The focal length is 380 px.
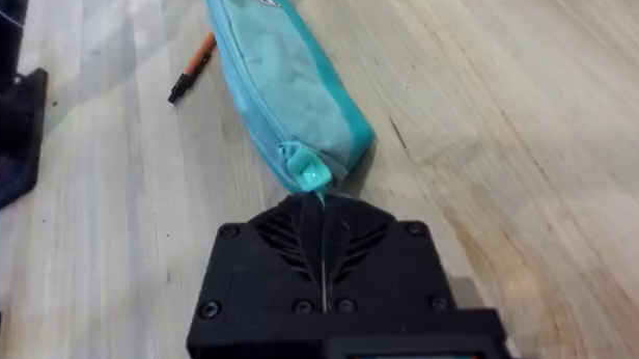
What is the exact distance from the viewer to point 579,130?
0.735 ft

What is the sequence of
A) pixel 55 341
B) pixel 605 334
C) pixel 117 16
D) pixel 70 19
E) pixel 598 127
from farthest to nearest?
pixel 70 19, pixel 117 16, pixel 55 341, pixel 598 127, pixel 605 334

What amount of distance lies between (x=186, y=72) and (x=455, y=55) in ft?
0.85

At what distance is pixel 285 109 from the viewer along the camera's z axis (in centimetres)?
24.2

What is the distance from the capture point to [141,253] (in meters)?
0.33

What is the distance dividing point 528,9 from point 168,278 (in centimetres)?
33.8

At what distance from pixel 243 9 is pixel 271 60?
2.32 inches

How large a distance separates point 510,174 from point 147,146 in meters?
0.32

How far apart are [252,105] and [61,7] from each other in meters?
0.55

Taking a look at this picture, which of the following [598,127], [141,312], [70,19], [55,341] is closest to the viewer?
[598,127]

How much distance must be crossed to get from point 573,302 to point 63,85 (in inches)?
22.97

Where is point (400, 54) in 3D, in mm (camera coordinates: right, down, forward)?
(64, -99, 298)

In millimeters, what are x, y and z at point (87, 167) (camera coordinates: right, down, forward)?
(-247, -13, 404)

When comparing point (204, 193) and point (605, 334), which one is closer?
point (605, 334)

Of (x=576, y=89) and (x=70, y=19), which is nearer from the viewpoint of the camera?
(x=576, y=89)

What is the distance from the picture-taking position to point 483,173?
237 mm

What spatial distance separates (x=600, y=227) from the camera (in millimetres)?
202

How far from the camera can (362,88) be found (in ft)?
0.98

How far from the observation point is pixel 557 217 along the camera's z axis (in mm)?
212

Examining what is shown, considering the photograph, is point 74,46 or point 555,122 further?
point 74,46

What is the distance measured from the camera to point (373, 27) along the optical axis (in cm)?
32.1

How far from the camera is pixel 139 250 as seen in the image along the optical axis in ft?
1.08

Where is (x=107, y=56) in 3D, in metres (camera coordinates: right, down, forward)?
(-0.270, -0.157, 0.480)
